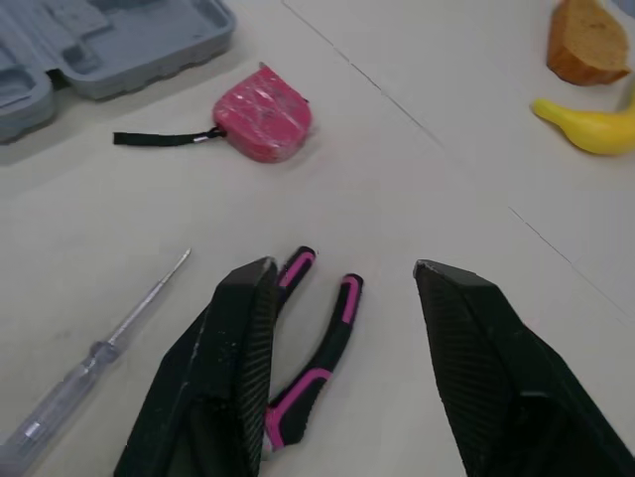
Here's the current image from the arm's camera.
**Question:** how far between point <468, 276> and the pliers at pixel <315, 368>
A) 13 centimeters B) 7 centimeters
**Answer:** A)

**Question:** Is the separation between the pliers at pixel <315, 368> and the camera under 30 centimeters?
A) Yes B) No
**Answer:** A)

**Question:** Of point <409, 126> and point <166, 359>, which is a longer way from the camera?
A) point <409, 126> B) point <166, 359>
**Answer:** A)

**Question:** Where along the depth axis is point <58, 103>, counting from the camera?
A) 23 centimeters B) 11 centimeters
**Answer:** A)

